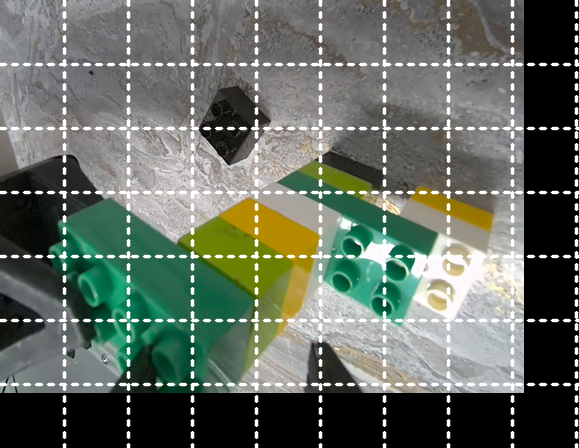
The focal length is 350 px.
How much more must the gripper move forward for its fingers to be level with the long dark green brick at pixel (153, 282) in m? 0.007 m
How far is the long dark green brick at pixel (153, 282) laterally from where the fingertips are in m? Left: 0.023 m
